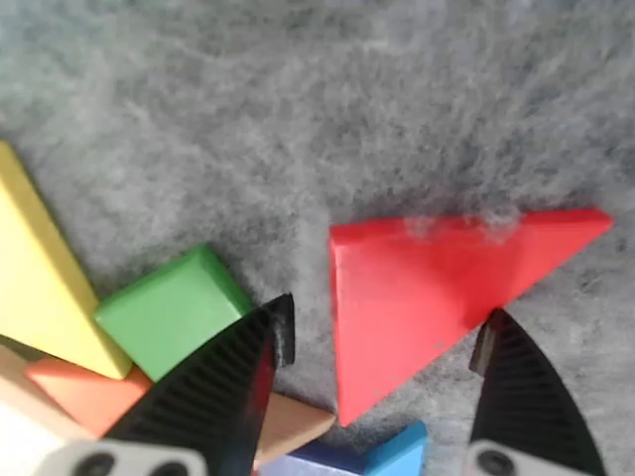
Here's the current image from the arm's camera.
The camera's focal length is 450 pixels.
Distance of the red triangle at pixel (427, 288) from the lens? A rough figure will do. It's about 115 mm away.
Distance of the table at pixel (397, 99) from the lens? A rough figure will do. It's about 102 mm away.
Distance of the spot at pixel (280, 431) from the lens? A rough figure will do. It's about 141 mm away.
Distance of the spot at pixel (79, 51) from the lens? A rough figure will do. It's about 101 mm away.
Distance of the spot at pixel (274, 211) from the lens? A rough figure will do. It's about 118 mm away.
